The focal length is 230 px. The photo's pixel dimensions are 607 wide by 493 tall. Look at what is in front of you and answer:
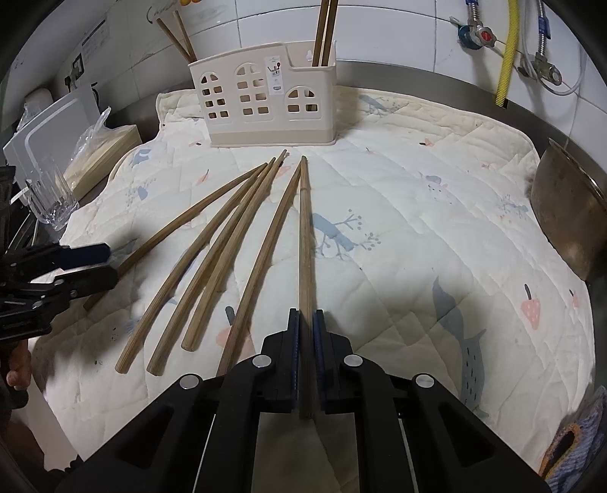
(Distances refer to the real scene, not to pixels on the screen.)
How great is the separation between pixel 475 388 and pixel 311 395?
9.4 cm

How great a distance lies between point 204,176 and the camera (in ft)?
0.83

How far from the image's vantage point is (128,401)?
94 millimetres

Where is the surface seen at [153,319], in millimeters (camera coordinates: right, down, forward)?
(-102, 42, 132)

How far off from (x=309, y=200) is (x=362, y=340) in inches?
4.98

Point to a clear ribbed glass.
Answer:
(51,197)

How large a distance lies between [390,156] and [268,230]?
0.18 meters

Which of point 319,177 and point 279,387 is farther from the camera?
point 319,177

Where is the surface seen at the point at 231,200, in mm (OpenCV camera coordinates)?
(-66, -54, 205)

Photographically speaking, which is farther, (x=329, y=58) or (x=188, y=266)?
(x=329, y=58)

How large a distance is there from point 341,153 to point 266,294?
0.20m

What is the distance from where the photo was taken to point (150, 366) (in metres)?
0.11

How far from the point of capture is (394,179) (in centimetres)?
21.8

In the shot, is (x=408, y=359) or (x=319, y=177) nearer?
(x=408, y=359)

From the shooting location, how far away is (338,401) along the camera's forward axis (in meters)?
0.06

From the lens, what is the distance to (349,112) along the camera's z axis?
0.31 m

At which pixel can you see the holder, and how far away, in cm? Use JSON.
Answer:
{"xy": [265, 102], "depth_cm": 24.1}

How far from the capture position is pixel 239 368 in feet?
0.23

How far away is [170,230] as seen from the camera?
19.2 cm
